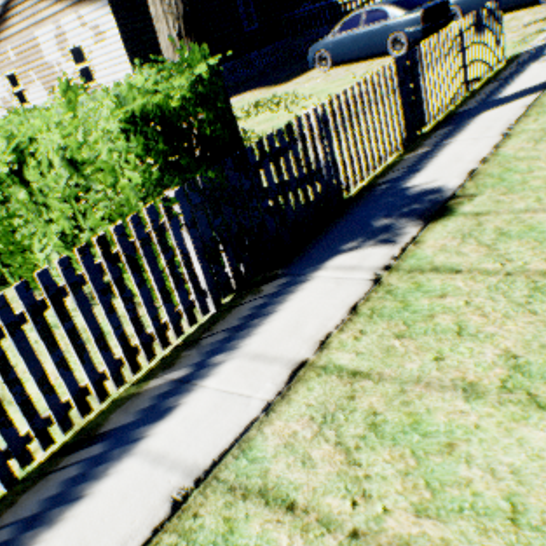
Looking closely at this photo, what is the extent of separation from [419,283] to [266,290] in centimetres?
146

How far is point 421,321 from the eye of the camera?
14.1 feet

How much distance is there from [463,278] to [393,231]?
1.38m

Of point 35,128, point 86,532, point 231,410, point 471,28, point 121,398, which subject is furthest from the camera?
point 471,28

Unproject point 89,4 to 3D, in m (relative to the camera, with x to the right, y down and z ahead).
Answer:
(-6.58, -9.47, 19.86)

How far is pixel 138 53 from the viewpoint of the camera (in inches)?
807

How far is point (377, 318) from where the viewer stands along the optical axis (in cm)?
450

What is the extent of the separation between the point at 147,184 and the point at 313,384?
2427mm

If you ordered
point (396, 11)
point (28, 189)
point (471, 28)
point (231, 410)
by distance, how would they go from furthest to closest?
point (396, 11) > point (471, 28) > point (28, 189) > point (231, 410)

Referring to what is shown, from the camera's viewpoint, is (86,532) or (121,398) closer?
(86,532)

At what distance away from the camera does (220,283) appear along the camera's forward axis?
5.56 metres

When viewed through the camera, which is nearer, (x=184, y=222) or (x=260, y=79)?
(x=184, y=222)

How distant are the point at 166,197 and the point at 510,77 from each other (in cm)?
840

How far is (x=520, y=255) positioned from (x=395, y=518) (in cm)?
284

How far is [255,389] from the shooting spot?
404cm

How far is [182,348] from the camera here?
16.0 feet

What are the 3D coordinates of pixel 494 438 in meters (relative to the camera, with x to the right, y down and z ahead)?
(1.18, 0.90, 3.09)

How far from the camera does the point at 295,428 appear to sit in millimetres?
3545

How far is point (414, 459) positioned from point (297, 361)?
1342 mm

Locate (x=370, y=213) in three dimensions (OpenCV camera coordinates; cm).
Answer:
(109, -66, 661)

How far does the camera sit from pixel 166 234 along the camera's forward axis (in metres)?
5.25

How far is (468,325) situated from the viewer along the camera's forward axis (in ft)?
13.5

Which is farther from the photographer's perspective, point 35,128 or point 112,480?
point 35,128
